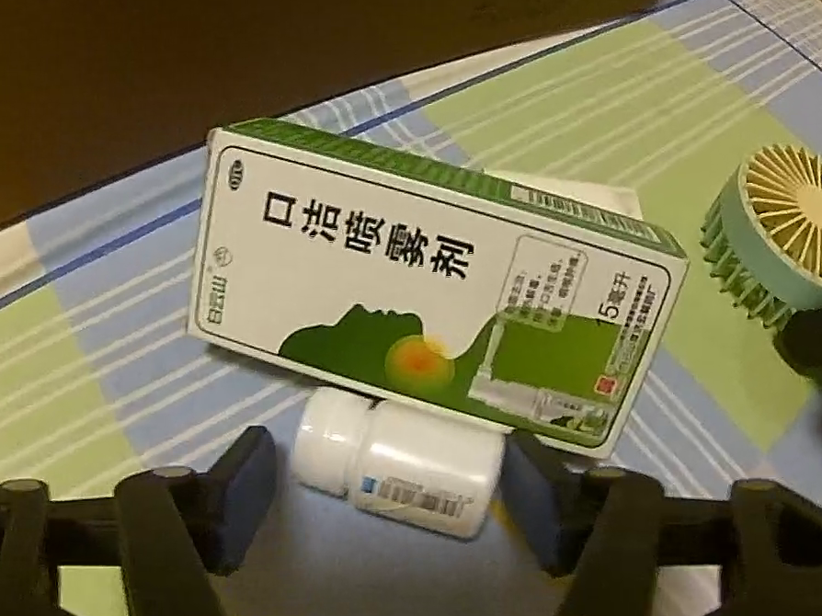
- At what distance from the camera does the white pill bottle appear? Answer in centimeters.
- ~15.1 centimetres
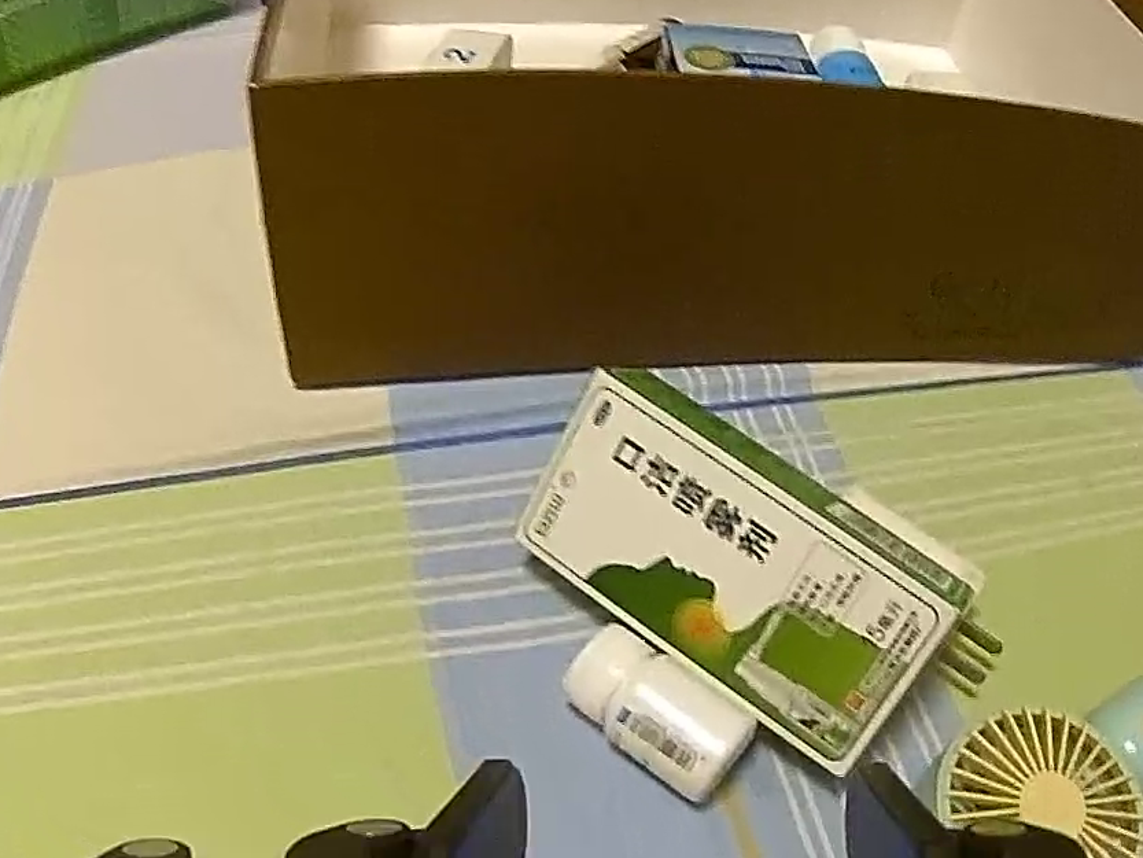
- At what distance from the camera does the box at column 556, row 209 appear? Answer in centimeters.
- ~28.4 centimetres
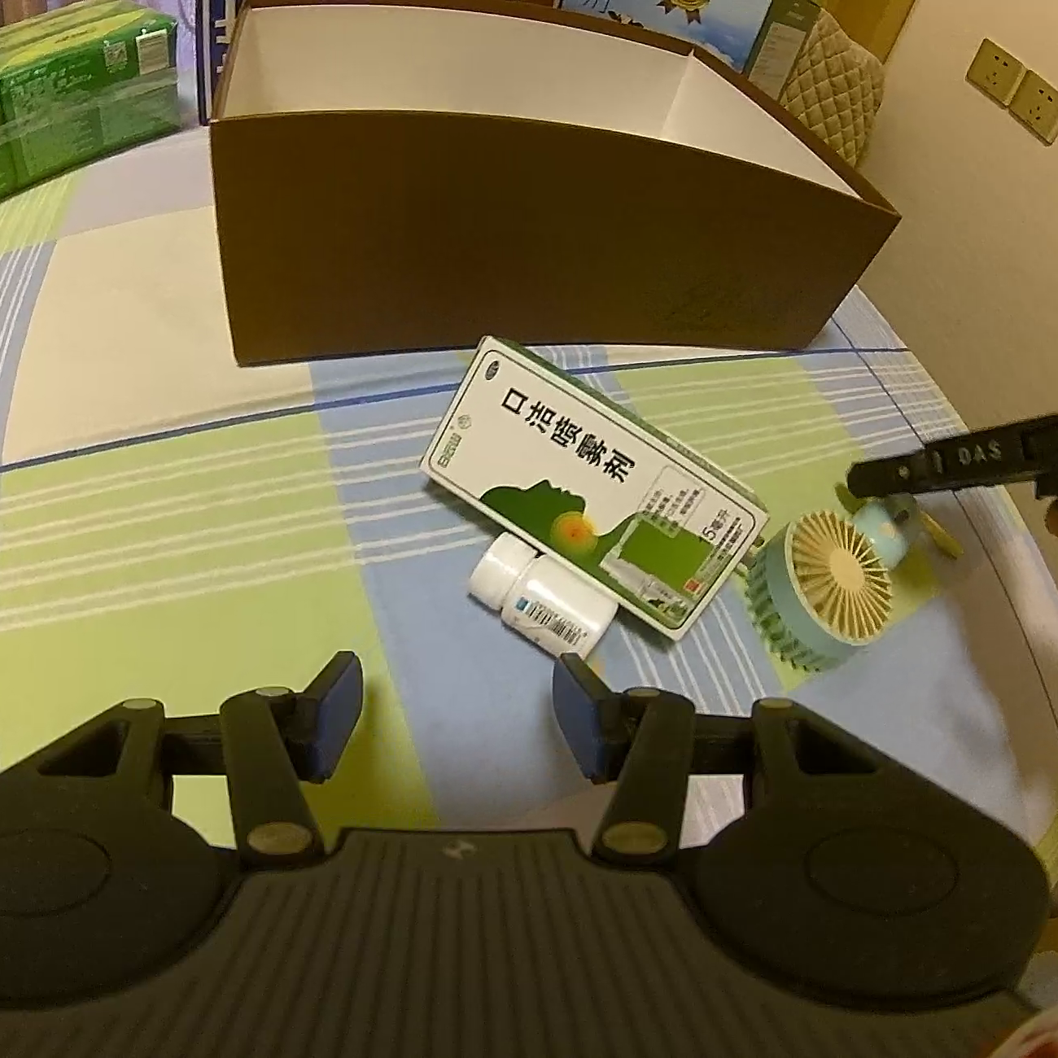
- At what distance from the camera does the fan appear? Answer in centimeters.
- ~20.7 centimetres
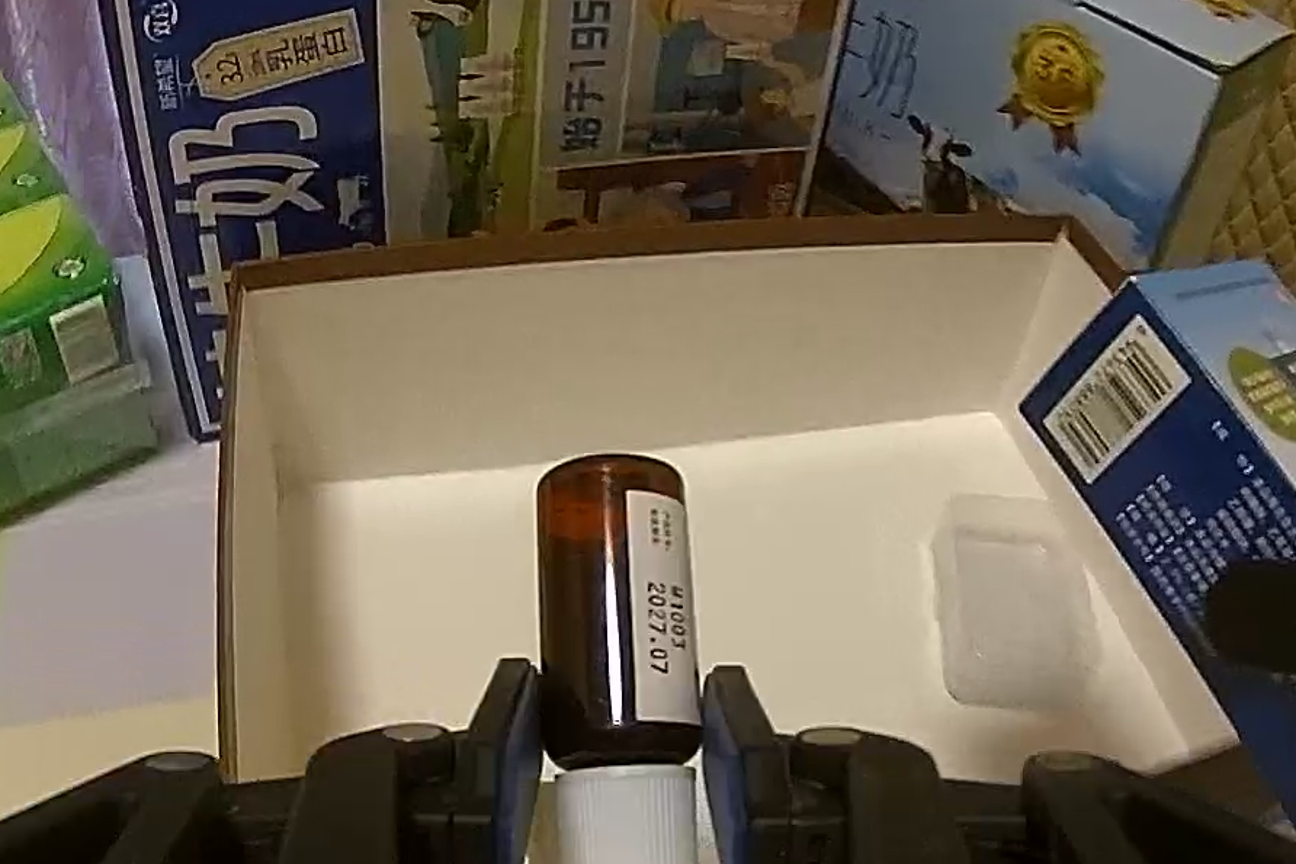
- At what distance from the camera does the small amber bottle appear? Answer in centimeters.
- ~15.2 centimetres
